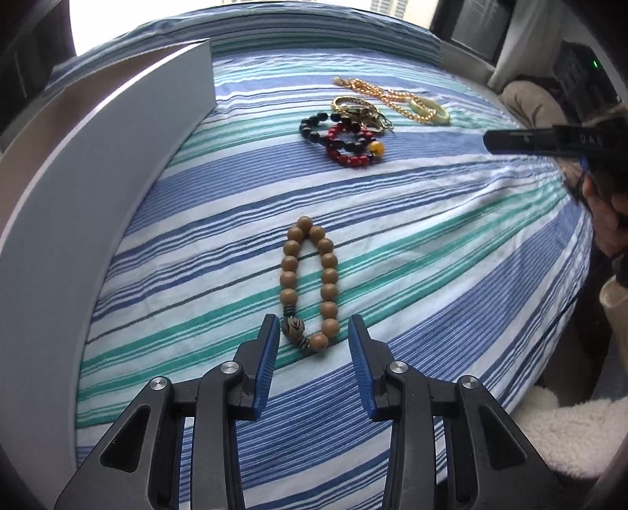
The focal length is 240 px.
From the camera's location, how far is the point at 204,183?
19.2cm

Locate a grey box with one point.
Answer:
(98, 165)

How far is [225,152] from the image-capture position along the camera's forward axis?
0.702 feet

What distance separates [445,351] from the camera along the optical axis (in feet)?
0.488

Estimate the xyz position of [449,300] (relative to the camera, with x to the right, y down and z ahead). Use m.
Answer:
(0.108, 0.032, 0.167)

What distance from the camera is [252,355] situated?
0.285ft

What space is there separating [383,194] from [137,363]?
23.9 centimetres

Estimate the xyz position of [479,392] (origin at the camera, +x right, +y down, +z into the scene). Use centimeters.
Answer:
(5.8, 4.6, 6.0)

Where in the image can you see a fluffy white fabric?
[569,436]

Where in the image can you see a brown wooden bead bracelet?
(309, 286)

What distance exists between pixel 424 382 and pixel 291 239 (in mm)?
130

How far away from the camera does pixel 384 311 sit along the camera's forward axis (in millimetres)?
159

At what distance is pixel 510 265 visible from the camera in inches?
7.64

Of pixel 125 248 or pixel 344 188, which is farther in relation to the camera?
pixel 344 188

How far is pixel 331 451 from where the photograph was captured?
112 millimetres

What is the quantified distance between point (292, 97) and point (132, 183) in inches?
9.42

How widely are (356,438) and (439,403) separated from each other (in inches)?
3.20

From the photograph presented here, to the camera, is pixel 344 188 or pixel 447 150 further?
pixel 447 150

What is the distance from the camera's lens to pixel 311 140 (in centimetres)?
22.1

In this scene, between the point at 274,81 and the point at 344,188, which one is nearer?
the point at 344,188
